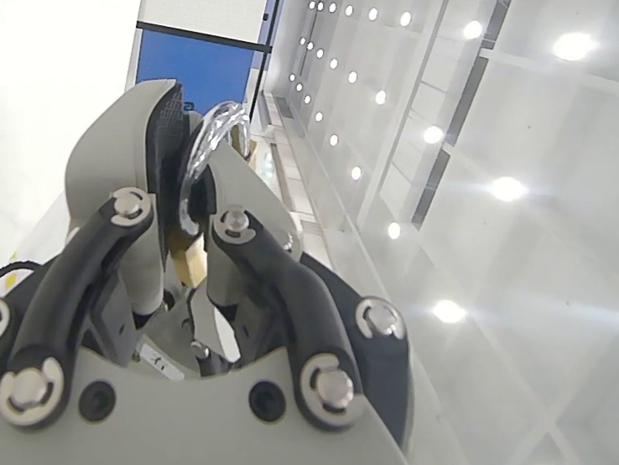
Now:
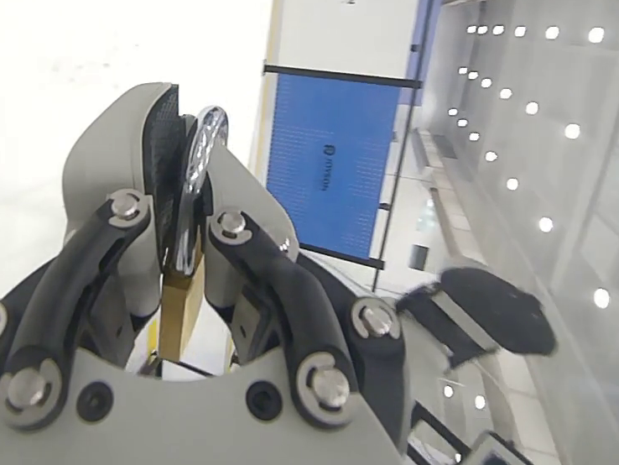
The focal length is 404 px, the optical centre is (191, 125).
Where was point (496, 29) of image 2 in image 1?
[331, 7]
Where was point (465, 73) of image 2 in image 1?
[304, 43]
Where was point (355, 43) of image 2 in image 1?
[216, 6]
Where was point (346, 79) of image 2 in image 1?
[207, 40]
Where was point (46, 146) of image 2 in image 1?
out of view
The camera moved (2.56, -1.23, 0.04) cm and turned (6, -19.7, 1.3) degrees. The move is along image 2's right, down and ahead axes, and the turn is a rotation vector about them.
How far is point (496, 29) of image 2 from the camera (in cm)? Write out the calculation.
Same point in image 1: (331, 7)
Lens distortion: too large to triangulate
Estimated depth ≈ 768.6 cm
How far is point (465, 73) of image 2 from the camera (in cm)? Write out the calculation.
Same point in image 1: (304, 43)
Lens distortion: small
Without the rotation = (304, 43) rotated by (-6, 19.7, -1.3) degrees = (472, 72)
Disparity in x = 472 - 465 = 7 px, too small to triangulate
Estimated depth ≈ 808.1 cm
